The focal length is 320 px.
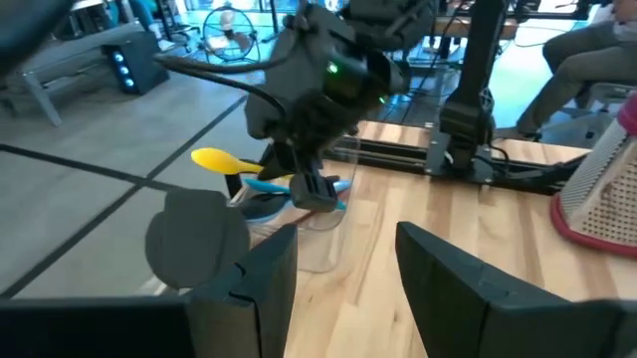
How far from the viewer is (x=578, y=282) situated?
0.450 m

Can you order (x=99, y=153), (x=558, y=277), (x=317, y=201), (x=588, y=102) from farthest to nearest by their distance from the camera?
1. (x=99, y=153)
2. (x=588, y=102)
3. (x=558, y=277)
4. (x=317, y=201)

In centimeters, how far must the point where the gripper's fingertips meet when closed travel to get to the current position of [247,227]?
33.8

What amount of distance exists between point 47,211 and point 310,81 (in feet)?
7.630

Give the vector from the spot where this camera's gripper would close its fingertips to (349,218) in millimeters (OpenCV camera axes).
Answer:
(42, 45, 466)

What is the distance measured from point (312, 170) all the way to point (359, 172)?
349 mm

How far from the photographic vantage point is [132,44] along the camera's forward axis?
9.836ft

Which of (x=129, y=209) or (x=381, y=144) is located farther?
(x=129, y=209)

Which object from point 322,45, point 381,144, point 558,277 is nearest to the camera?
point 322,45

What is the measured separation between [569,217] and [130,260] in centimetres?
175.1

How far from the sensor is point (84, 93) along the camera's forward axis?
326.5cm

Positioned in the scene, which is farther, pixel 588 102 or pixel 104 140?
pixel 104 140

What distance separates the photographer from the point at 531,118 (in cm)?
190.4

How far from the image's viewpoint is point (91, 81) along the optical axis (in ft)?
10.853

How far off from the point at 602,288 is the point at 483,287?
537mm

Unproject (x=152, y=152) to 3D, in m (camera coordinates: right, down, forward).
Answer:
(-1.237, -0.218, 2.366)

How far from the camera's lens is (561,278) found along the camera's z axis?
1.501 ft

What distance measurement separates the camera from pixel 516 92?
254.4 cm

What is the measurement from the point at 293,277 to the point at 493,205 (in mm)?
580

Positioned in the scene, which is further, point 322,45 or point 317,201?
point 317,201

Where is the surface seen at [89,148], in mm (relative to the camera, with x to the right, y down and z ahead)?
(-1777, -257, 2451)

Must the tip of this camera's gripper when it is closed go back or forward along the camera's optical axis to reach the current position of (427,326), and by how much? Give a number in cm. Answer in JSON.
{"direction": "back", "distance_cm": 2.7}

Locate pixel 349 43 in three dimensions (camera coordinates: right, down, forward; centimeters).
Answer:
(2.4, -11.5, 26.6)

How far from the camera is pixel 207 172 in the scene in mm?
2144

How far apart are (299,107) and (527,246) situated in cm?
44.4

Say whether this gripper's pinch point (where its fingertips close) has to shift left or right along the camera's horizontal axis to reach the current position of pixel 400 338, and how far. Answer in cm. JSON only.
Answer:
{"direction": "right", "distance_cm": 9.1}

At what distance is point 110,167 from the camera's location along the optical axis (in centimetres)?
223.6
